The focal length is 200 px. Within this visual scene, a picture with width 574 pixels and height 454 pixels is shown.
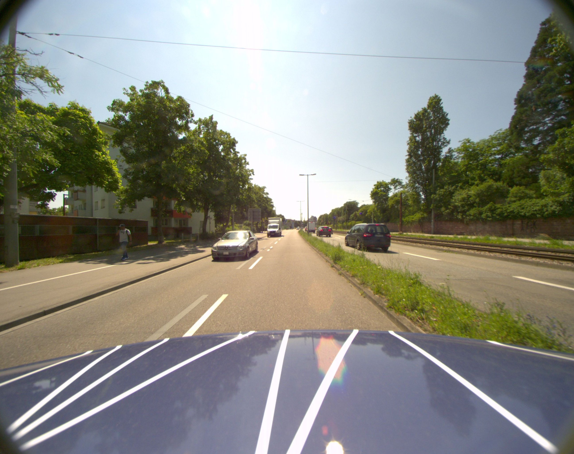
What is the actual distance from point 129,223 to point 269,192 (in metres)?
48.4

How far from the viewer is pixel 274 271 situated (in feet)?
25.0

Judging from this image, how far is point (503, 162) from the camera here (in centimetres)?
3364

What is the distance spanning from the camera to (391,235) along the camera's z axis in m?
11.8

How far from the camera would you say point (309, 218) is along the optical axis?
27772 millimetres

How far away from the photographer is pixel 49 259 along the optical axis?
10706 millimetres

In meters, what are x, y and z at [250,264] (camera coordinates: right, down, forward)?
(-1.74, 1.61, 9.32)

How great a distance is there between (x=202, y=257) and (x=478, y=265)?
13.4 metres

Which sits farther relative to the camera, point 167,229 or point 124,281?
point 167,229

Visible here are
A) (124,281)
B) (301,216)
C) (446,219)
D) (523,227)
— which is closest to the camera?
(124,281)

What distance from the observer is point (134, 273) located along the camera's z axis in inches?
290

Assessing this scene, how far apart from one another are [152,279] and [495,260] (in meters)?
14.7

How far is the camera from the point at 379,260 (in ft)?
33.6

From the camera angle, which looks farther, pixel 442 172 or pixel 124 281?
pixel 442 172

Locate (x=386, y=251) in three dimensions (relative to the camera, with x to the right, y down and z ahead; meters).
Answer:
(5.24, 1.18, 10.70)

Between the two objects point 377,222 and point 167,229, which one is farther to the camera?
point 377,222

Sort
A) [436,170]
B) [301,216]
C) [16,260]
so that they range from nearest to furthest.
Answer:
[16,260] < [436,170] < [301,216]

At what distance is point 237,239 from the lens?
506 inches

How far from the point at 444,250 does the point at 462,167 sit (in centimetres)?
3179

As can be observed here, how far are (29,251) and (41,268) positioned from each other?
3851 mm

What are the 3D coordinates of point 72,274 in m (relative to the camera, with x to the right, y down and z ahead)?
(-7.59, 1.60, 7.11)

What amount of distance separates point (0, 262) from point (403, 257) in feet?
63.6

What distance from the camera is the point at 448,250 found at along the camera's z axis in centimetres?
1390
